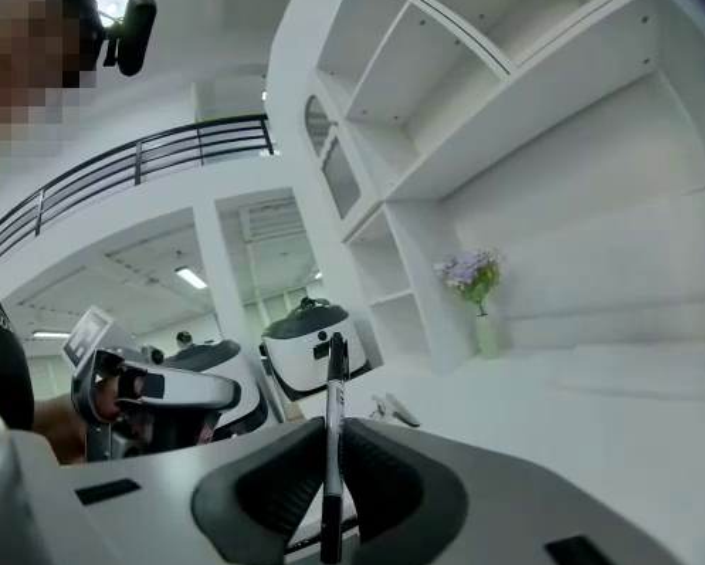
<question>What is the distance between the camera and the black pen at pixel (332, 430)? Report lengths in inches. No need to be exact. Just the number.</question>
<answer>4</answer>
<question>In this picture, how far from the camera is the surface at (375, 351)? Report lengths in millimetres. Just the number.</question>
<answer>1403</answer>
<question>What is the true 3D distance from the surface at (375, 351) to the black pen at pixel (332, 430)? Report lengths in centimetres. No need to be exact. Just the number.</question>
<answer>138</answer>
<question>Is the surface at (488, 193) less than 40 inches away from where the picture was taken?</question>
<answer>yes</answer>
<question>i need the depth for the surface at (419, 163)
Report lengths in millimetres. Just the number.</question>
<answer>450</answer>
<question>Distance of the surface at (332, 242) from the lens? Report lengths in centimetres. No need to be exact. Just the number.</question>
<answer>160</answer>
